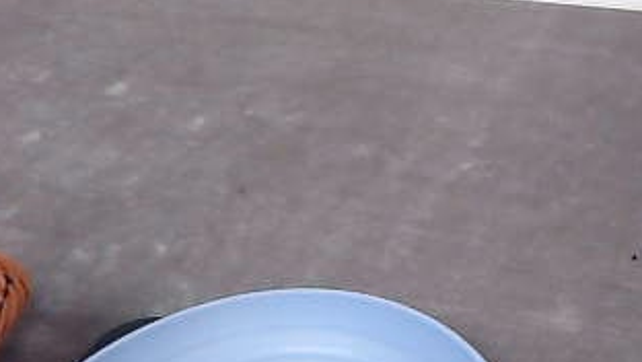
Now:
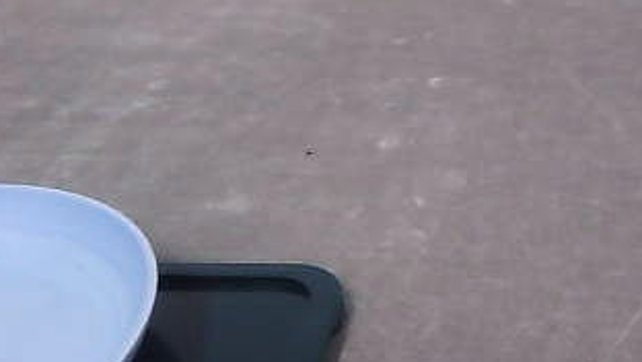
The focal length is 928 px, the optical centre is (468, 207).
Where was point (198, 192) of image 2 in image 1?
[529, 295]
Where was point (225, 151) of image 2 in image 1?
[551, 242]
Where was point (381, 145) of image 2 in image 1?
out of view
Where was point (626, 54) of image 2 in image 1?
out of view
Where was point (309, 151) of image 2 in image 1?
[635, 255]
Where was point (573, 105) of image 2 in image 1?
out of view
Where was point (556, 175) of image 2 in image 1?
out of view
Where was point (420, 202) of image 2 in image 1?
out of view
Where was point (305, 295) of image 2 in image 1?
out of view
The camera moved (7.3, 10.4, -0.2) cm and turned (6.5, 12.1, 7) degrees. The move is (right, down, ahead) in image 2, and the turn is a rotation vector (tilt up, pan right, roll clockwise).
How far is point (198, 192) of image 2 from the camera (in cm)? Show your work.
In image 1: (529, 295)
Lens distortion: small
With the camera's turn undone = (529, 295) rotated by (-6.5, -12.1, -7) degrees = (349, 408)
Parallax in y = 408 - 192 = 216 px
Pixels from centre = 408 - 207 = 201 px
Depth = (focal length * move down - pixels from centre * move ahead) / parallax = (928 * 10.4 - 201 * (-0.2)) / 216 = (9651.2 - (-40.2)) / 216 = 9691.4 / 216 = 44.9 cm
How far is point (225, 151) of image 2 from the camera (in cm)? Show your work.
In image 1: (551, 242)
Lens distortion: small
With the camera's turn undone = (551, 242) rotated by (-6.5, -12.1, -7) degrees = (365, 350)
Parallax in y = 350 - 151 = 199 px
Pixels from centre = 350 - 207 = 143 px
Depth = (focal length * move down - pixels from centre * move ahead) / parallax = (928 * 10.4 - 143 * (-0.2)) / 199 = (9651.2 - (-28.6)) / 199 = 9679.8 / 199 = 48.6 cm
